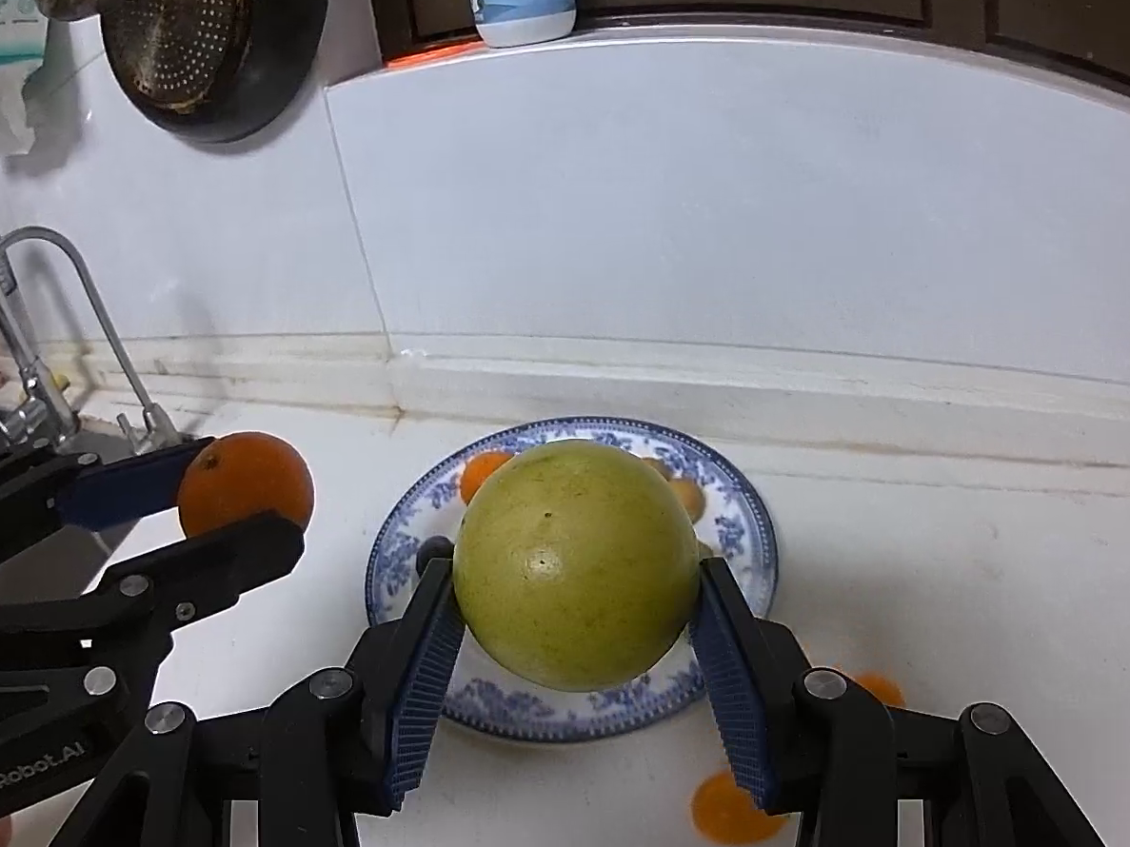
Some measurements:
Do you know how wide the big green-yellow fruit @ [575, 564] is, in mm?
Around 45 mm
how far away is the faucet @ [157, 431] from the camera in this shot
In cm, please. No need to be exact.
Around 42 cm
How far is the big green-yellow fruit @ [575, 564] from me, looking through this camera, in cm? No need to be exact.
Around 10 cm
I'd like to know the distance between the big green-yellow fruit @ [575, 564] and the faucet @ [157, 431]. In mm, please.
Around 489 mm
